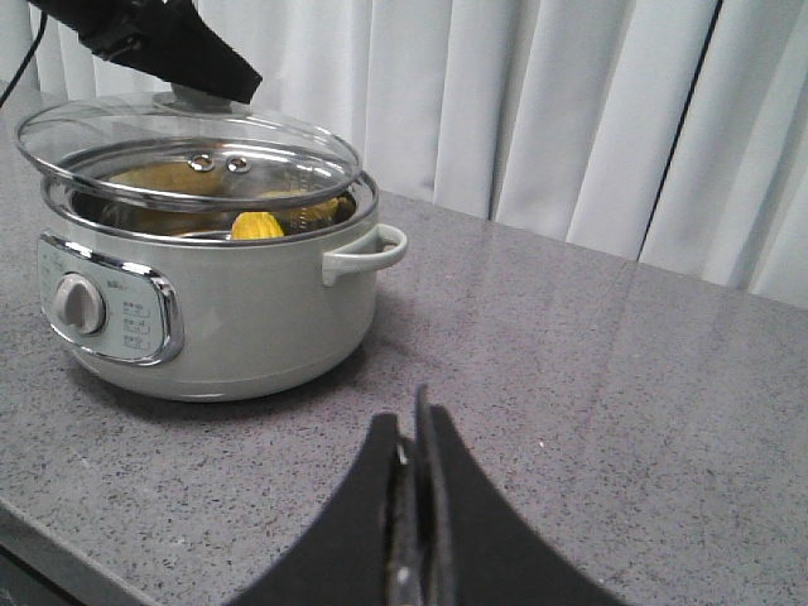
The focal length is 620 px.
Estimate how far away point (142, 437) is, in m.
0.410
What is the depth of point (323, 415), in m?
0.448
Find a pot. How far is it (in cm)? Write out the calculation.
Position in the image: (174, 306)
Edges: (37, 267), (376, 220)
Size in the image = √((376 - 37)² + (267 - 220)²) = 342 px
Physical size ≈ 22.5 cm
Distance from the camera = focal length · physical size / size in the image = 620 · 22.5 / 342 = 40.8 cm
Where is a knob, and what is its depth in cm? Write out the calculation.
Position in the image: (77, 306)
Edges: (58, 284), (100, 326)
Size in the image = √((100 - 58)² + (326 - 284)²) = 59 px
Physical size ≈ 3.6 cm
Distance from the camera = focal length · physical size / size in the image = 620 · 3.6 / 59 = 37.8 cm
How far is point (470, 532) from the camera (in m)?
0.074
